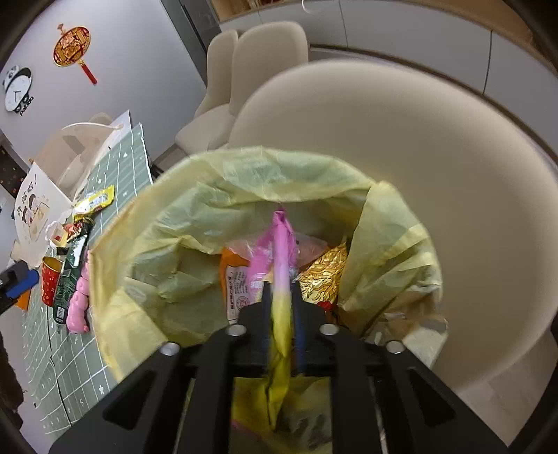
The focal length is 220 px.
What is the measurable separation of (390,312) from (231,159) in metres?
0.16

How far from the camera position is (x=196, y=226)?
0.519 ft

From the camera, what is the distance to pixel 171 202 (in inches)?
5.96

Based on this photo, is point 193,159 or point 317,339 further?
point 193,159

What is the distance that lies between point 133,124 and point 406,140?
2.17m

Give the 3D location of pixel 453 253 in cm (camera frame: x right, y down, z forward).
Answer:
(12.0, 1.3, 11.3)

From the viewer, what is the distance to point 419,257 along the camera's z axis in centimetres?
11.2

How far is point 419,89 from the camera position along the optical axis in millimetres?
93

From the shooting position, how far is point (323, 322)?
85 millimetres

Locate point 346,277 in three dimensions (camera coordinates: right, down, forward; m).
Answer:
(0.053, 0.034, 0.165)

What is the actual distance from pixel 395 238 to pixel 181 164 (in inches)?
6.79

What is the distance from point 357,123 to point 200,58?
1.88 metres

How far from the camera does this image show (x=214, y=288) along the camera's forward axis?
177mm

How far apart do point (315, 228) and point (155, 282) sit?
13.8 centimetres

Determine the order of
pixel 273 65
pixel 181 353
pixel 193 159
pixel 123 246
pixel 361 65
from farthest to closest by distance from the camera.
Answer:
pixel 273 65 → pixel 193 159 → pixel 123 246 → pixel 361 65 → pixel 181 353

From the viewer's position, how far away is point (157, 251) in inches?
5.51

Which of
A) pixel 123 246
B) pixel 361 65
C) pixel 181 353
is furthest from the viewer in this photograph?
pixel 123 246

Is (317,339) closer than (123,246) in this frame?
Yes

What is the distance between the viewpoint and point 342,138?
5.74 inches

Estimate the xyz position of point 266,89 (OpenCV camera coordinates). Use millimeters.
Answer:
(-12, -130, 161)

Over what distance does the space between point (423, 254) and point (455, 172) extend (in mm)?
57

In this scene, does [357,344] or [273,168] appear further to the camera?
[273,168]

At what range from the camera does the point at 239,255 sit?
17.5cm
